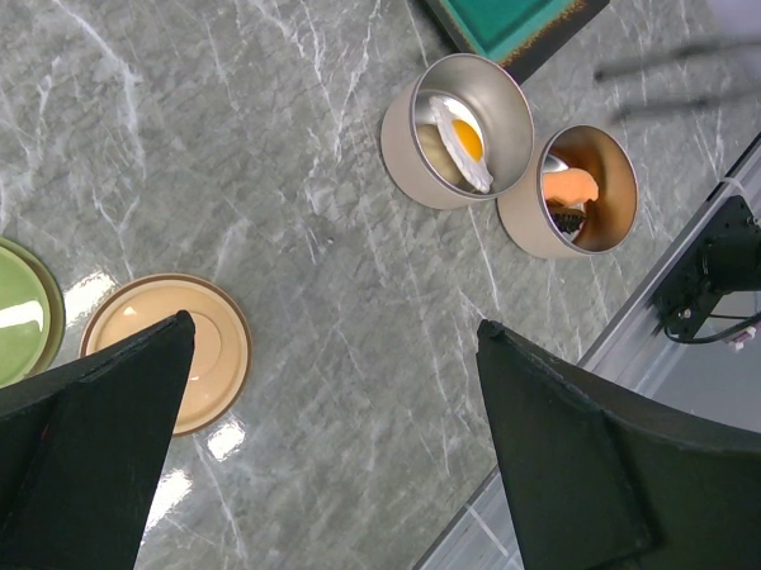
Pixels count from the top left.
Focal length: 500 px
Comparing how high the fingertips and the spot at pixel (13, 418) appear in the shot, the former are higher.
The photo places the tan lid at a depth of 34.1 cm.
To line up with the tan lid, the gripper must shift left.
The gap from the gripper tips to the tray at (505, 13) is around 44.6 cm.
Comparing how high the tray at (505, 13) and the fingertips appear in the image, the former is higher.
